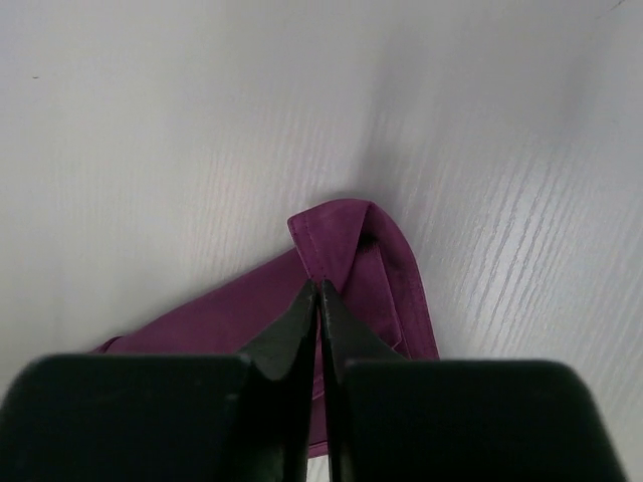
Prompt: Compare the depth of point (355, 372) and point (82, 271). Which is farther?
Response: Point (82, 271) is the more distant one.

Prompt: How far is point (484, 166) from me, looking through this camera? Give it in cm.
Response: About 16 cm from the camera.

Prompt: closer to camera: point (597, 93) or point (88, 285)?
Response: Point (597, 93) is closer to the camera.

Prompt: Quick one: depth of point (440, 285)? Give it in cm.
Response: The depth is 18 cm.

Prompt: From the camera, how far is point (124, 113)? Give it in cm.
Response: I'd say 19 cm.

Prompt: What is the Euclidean distance between point (355, 372) and point (88, 285)? Give it in cm.
Response: Roughly 24 cm.

